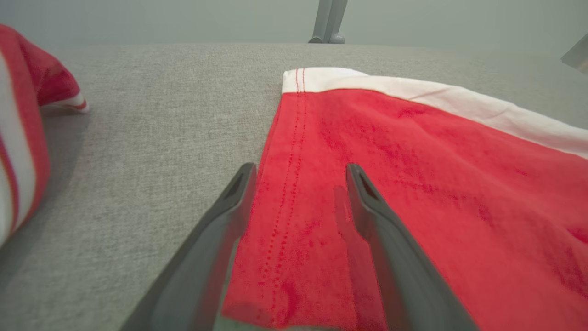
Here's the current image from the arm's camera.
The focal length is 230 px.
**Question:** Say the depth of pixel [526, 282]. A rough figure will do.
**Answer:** The camera sees pixel [526, 282] at a depth of 96 mm.

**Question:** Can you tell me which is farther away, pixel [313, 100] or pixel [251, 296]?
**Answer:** Of pixel [313, 100] and pixel [251, 296], the more remote from the camera is pixel [313, 100].

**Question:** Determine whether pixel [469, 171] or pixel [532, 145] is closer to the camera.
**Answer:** From the camera's viewpoint, the closer of pixel [469, 171] and pixel [532, 145] is pixel [469, 171].

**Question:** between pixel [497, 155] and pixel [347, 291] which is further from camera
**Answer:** Of pixel [497, 155] and pixel [347, 291], the one sitting further away is pixel [497, 155].

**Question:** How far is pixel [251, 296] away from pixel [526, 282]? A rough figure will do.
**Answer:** The segment joining pixel [251, 296] and pixel [526, 282] has a length of 124 mm.

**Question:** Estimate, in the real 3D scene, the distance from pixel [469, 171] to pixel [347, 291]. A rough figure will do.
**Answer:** A string stretched from pixel [469, 171] to pixel [347, 291] would measure 101 mm.

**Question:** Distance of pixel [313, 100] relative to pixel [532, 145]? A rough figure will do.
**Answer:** The real-world distance between pixel [532, 145] and pixel [313, 100] is approximately 158 mm.

